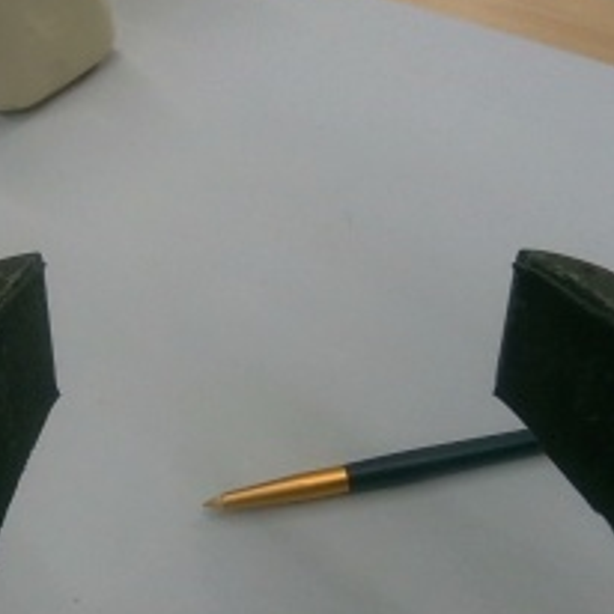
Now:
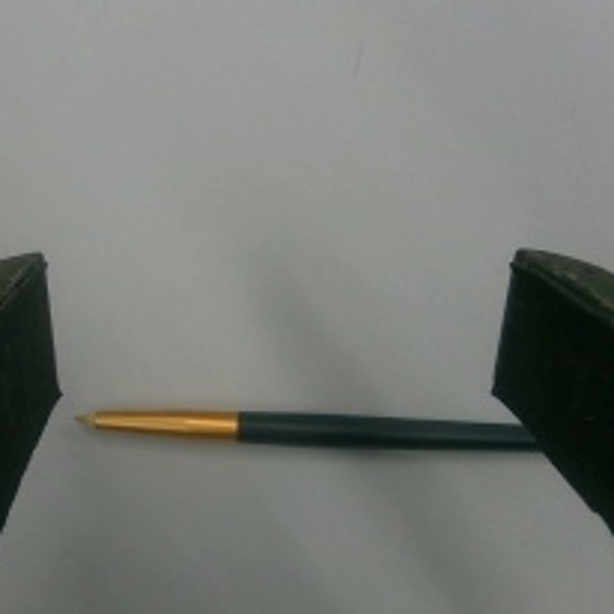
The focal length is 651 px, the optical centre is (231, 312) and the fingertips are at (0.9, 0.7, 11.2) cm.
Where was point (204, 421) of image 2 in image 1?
[316, 479]
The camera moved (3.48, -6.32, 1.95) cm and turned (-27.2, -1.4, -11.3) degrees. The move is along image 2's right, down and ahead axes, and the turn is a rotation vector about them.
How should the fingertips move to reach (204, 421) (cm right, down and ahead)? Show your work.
Same point in image 1: (316, 479)
Lens distortion: small
Corrected for the turn = (316, 479) rotated by (27.2, 1.4, 11.3) degrees = (328, 181)
Shift in y = 181 - 421 = -240 px
Pixels from centre = 181 - 312 = -131 px
Depth = (focal length * move down - pixels from centre * move ahead) / shift = (651 * (-6.32) - (-131) * 1.95) / (-240) = (-4114.32 - (-255.45)) / (-240) = -3858.87 / (-240) = 16.1 cm
Right of the camera = (x - centre x) * depth / focal length = (204 - 231) * 16.1 / 651 = -0.7 cm
Down from the camera = (y - centre y) * depth / focal length = (421 - 312) * 16.1 / 651 = 2.7 cm
Offset = (right, down, depth) - fingertips = (-0.7, 2.7, 16.1) - (0.9, 0.7, 11.2) = (-1.6, 2.0, 4.9) cm
If I closed now, would that point be between the fingertips? no
